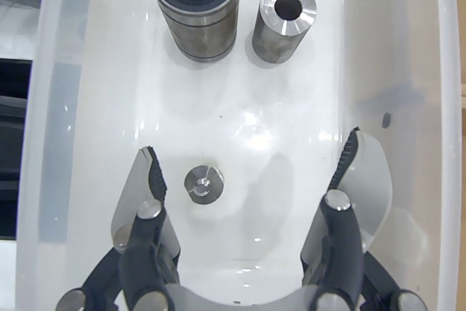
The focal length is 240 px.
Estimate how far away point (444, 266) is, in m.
0.108
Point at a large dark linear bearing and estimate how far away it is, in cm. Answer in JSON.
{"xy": [195, 11], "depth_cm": 13.1}
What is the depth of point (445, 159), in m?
0.111
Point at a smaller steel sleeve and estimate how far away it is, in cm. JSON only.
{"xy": [284, 22], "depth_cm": 15.3}
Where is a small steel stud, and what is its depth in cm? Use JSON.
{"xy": [203, 184], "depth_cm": 17.9}
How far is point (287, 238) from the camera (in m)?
0.200
